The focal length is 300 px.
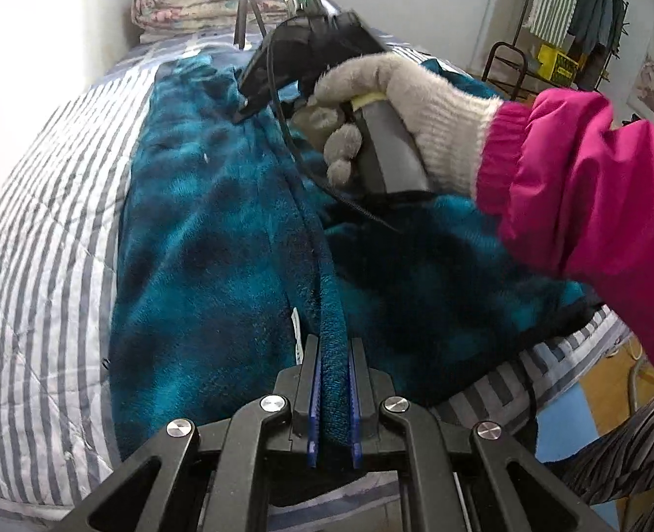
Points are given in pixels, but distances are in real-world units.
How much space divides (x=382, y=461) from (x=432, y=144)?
0.138m

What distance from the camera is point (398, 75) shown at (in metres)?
0.125

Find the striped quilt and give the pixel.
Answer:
[37, 252]

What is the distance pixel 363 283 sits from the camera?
178mm

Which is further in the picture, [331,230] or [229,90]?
[229,90]

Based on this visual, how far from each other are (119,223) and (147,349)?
144 millimetres

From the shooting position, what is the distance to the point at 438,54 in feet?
5.232

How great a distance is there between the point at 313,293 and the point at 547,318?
161mm

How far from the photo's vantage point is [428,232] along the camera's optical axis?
0.200 metres

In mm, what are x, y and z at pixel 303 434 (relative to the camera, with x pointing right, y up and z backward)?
(-6, -44, -69)

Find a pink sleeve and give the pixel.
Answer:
(600, 194)

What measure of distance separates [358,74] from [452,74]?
398 mm

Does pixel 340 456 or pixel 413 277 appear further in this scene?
pixel 413 277

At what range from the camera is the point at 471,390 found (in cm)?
15.4

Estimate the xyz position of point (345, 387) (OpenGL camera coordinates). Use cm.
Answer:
(0.6, -4.3, -10.0)

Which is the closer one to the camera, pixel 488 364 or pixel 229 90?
pixel 488 364

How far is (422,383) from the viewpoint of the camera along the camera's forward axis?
145mm

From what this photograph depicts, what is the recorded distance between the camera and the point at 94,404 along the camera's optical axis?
4.97 inches

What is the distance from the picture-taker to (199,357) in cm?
12.6

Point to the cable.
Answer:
[284,129]
